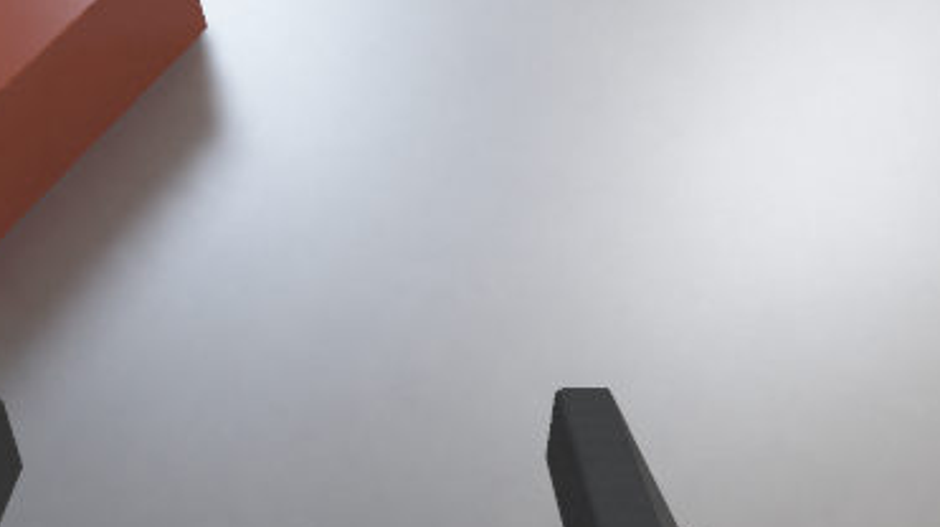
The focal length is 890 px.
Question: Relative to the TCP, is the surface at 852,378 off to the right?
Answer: Yes

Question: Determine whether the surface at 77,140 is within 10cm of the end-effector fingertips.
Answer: No

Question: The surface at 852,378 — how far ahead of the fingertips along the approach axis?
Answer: Something like 2.7in.

